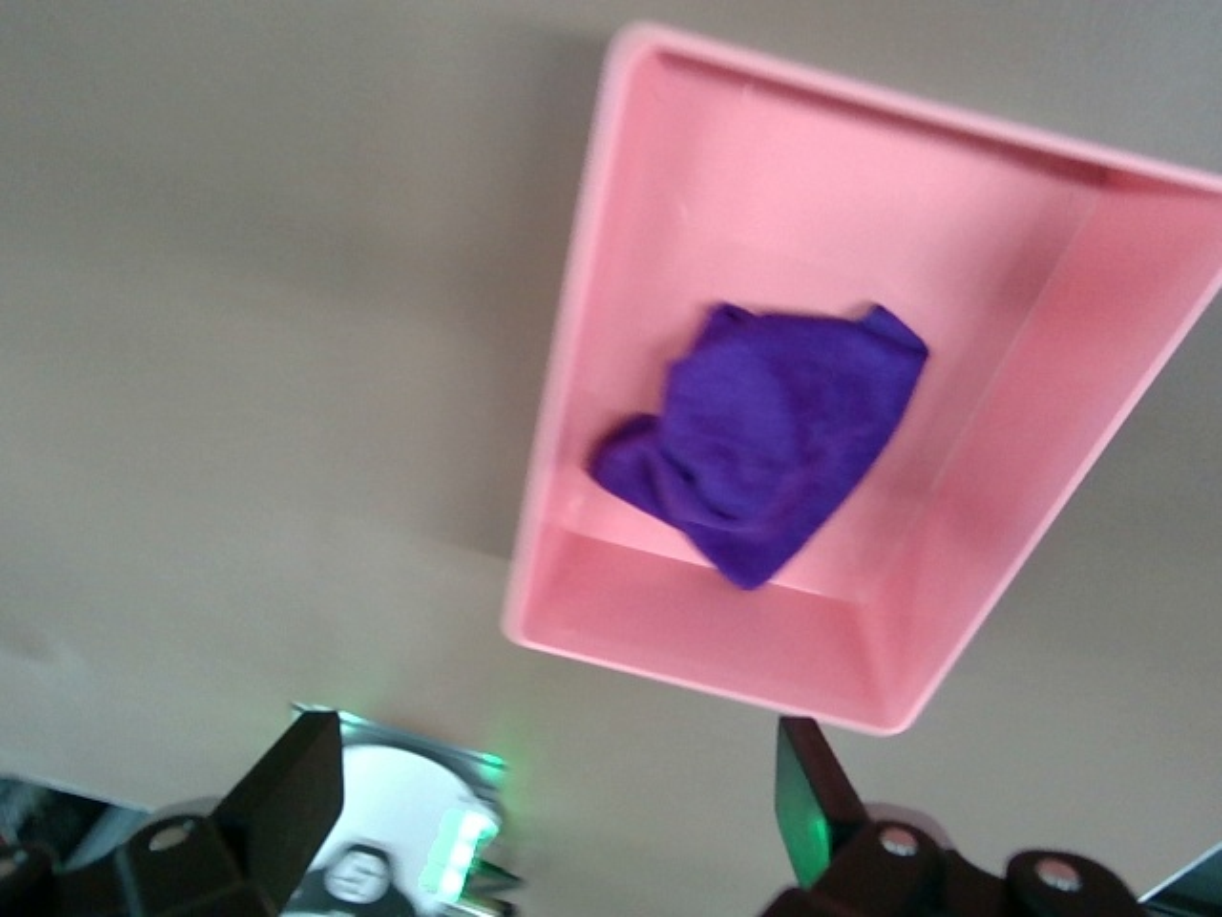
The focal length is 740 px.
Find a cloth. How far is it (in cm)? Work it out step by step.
Pixel: (783, 405)
Opposite edges: (675, 525), (850, 321)
Size in pixels = √((850 − 675)² + (525 − 321)²) = 269 px
Physical size ≈ 15.0 cm
Depth = focal length × physical size ÷ size in pixels = 740 × 15.0 ÷ 269 = 41.3 cm
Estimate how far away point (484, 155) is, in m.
0.379
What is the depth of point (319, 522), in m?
0.530
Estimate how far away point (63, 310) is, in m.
0.461
